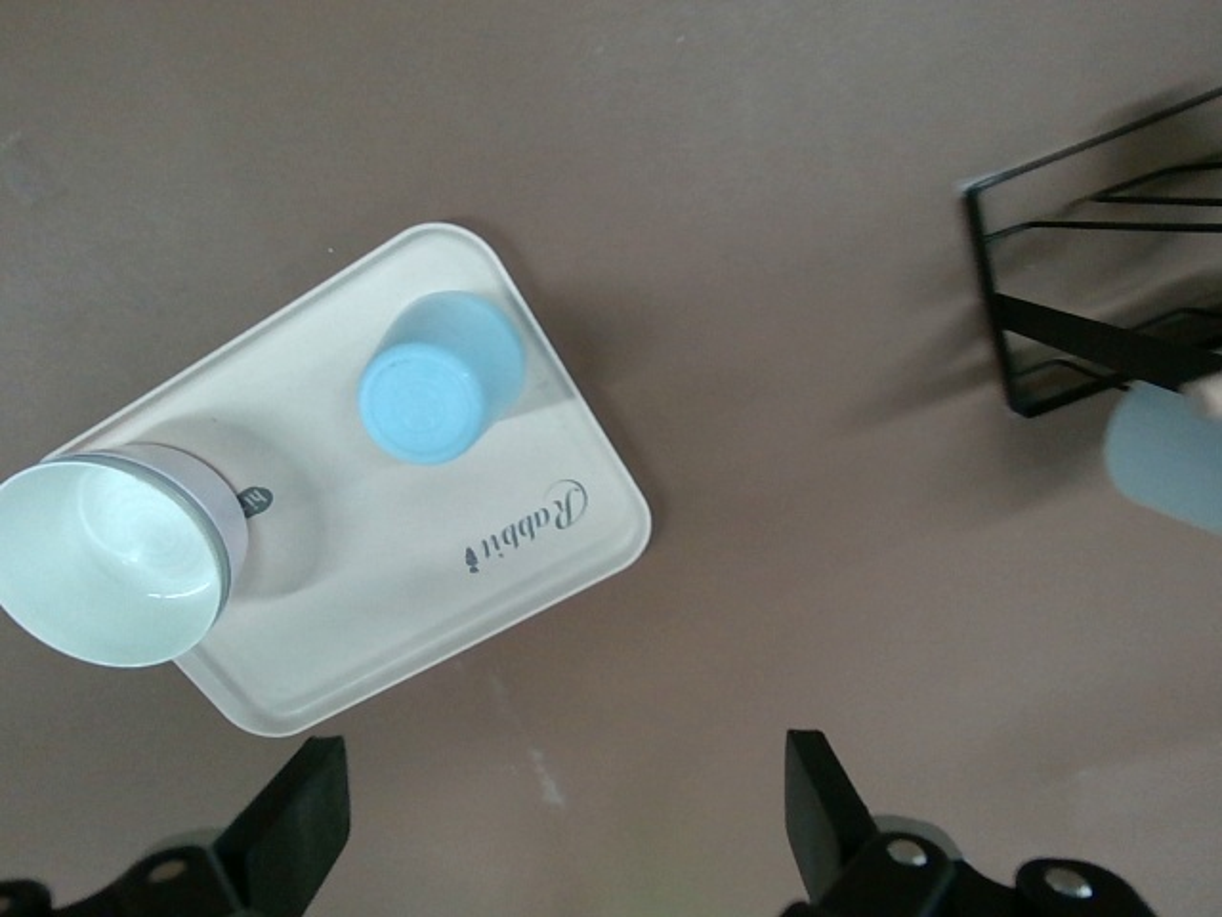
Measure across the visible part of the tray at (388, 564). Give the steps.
Actual size ≈ 22.3 cm
Edges: (256, 326), (454, 653)
Size in pixels = √((454 - 256)² + (653 - 326)²) = 382 px
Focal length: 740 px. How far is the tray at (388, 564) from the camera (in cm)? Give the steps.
Distance = focal length · actual size / size in pixels = 740 · 22.3 / 382 = 43.2 cm
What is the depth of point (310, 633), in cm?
45.9
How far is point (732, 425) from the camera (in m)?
0.42
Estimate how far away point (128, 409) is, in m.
0.40
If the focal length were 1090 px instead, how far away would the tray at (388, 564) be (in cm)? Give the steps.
Distance = focal length · actual size / size in pixels = 1090 · 22.3 / 382 = 63.6 cm
